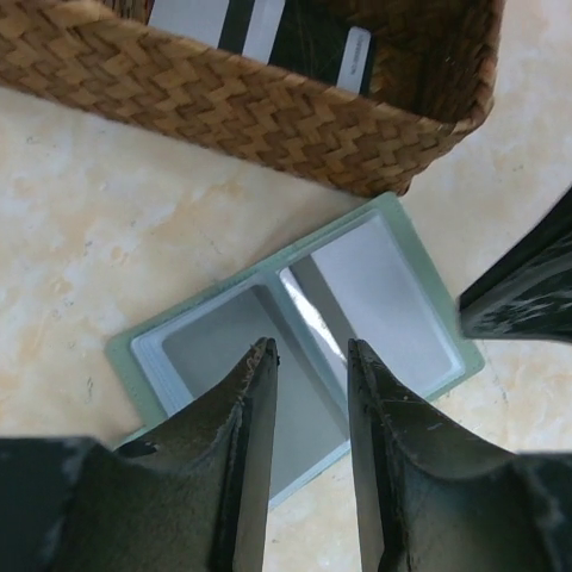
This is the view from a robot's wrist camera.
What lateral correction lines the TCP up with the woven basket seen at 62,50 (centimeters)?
9.6cm to the left.
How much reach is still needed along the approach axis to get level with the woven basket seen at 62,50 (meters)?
0.114m.
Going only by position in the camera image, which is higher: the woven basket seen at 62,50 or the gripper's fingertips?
The woven basket seen at 62,50.
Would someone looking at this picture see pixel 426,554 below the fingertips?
Yes.
